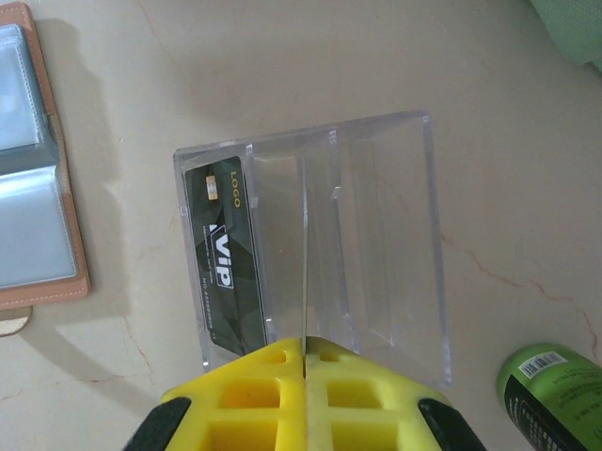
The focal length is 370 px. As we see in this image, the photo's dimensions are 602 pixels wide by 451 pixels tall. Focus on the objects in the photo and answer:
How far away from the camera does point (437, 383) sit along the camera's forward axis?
0.197 meters

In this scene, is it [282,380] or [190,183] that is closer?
[282,380]

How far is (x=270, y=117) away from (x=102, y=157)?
0.311 ft

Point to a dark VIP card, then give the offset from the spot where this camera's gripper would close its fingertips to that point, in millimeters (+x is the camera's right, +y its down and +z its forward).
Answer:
(226, 258), offset (-35, -18, 76)

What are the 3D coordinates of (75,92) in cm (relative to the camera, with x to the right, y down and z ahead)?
(-12.1, -7.2, 19.9)

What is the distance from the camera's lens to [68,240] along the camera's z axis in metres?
0.201

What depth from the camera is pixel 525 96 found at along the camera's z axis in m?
0.182

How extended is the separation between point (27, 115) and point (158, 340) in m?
0.139

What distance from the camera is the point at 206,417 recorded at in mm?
58

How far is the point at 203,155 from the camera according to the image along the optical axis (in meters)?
0.169

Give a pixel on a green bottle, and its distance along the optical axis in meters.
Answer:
(556, 394), 0.158 meters

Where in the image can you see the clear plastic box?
(376, 235)

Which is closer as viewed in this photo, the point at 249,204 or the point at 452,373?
the point at 249,204

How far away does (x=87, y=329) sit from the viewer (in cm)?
21.1

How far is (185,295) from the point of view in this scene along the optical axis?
20.5 centimetres

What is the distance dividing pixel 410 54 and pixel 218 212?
0.405ft

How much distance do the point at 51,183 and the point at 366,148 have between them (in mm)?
169

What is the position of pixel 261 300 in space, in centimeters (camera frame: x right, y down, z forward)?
(-1.6, 3.1, 15.6)

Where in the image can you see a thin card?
[305, 263]

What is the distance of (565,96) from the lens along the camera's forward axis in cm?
18.1

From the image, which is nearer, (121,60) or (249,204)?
(249,204)
